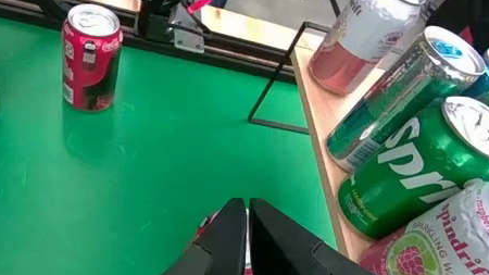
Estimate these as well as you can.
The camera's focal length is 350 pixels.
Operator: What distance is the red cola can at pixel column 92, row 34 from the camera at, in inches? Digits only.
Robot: 14.7
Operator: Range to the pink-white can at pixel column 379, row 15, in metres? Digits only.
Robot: 0.328
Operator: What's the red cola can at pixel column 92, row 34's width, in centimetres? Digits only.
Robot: 6.1
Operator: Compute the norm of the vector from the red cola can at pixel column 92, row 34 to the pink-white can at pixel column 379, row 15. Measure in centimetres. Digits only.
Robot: 28.7
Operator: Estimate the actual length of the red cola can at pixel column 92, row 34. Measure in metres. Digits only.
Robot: 0.126
